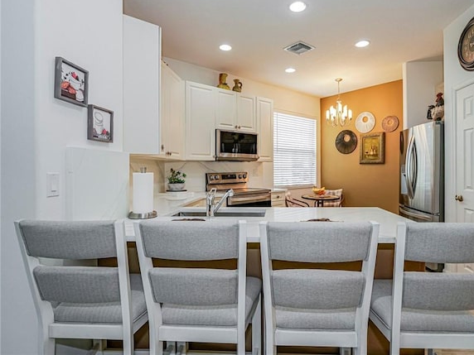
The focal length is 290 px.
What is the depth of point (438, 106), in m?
3.381
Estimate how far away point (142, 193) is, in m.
2.029
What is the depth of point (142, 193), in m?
2.031
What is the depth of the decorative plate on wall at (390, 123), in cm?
505.5
